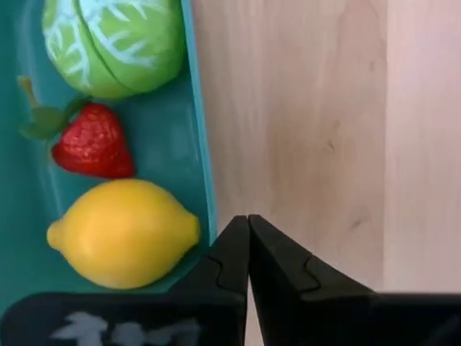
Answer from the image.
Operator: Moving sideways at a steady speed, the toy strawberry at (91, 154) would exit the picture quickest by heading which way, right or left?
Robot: left
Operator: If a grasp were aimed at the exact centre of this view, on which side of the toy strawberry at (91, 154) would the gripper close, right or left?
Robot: right
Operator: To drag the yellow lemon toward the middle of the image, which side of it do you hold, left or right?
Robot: right
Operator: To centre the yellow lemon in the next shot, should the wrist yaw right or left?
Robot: left
